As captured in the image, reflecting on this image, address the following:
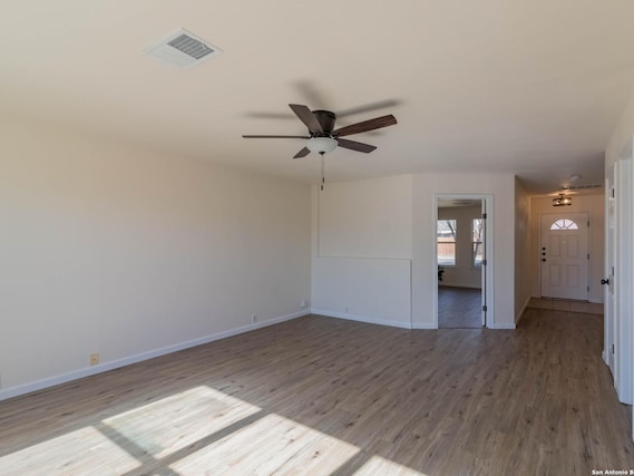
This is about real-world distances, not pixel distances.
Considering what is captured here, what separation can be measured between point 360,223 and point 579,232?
5.46 m

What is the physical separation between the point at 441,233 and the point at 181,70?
30.8ft

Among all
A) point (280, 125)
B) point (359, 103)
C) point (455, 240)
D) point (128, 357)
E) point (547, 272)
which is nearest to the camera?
point (359, 103)

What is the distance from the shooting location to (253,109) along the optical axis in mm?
2799

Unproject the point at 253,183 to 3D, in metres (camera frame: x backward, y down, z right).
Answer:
(-5.34, -0.86, -0.99)

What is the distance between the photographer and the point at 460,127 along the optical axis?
314cm

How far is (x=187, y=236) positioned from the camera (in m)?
4.46

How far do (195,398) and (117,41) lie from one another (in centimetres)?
278

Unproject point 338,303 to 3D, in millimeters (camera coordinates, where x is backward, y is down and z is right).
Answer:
(-6168, 1214, 400)

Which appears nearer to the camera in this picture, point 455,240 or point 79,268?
point 79,268

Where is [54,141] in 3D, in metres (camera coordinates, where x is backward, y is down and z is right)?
(-3.35, -0.94, -2.53)

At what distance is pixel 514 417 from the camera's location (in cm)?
261

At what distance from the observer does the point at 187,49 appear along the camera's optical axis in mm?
1968

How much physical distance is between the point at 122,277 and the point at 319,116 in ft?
9.35

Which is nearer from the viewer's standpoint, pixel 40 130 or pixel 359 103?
pixel 359 103

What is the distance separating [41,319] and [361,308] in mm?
4308

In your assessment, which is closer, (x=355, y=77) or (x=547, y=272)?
(x=355, y=77)

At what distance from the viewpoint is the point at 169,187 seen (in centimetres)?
428

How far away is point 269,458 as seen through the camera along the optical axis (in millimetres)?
2193

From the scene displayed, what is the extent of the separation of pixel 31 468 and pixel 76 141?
2.84 metres

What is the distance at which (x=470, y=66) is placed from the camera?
2.05 m

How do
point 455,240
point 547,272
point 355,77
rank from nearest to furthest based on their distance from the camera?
point 355,77
point 547,272
point 455,240

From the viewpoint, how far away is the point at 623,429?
7.83ft
